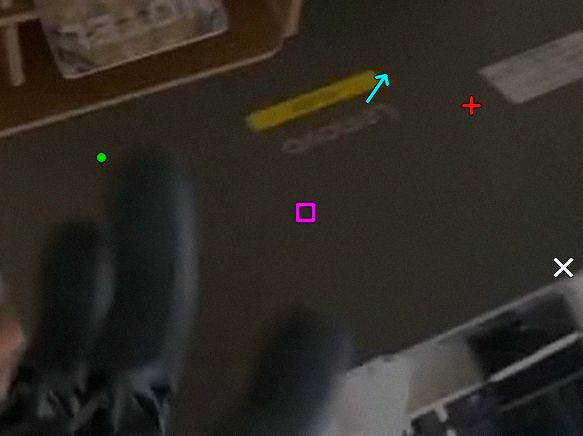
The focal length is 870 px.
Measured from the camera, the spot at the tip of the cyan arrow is 468 mm away.
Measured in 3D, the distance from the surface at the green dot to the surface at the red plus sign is 185 mm.
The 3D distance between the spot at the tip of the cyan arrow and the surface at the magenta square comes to 103 mm.
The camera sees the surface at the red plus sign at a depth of 454 mm.
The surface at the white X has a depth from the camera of 388 mm.
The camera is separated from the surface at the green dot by 427 mm.
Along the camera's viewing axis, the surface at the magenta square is 406 mm out.
